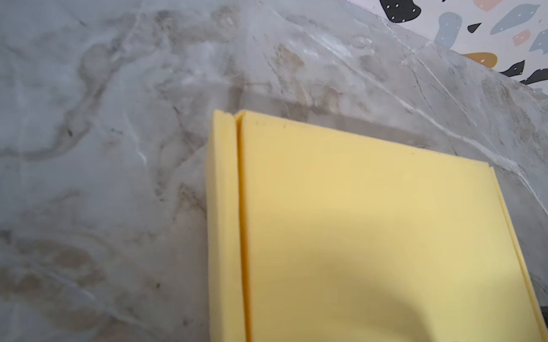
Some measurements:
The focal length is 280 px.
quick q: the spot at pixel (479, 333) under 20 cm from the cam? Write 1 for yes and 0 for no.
1
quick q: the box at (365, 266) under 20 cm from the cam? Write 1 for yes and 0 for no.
1
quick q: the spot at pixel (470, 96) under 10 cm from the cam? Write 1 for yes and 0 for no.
0
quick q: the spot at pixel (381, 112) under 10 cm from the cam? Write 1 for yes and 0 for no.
0
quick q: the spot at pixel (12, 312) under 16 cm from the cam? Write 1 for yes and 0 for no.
1
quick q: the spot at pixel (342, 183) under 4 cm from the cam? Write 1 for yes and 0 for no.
0
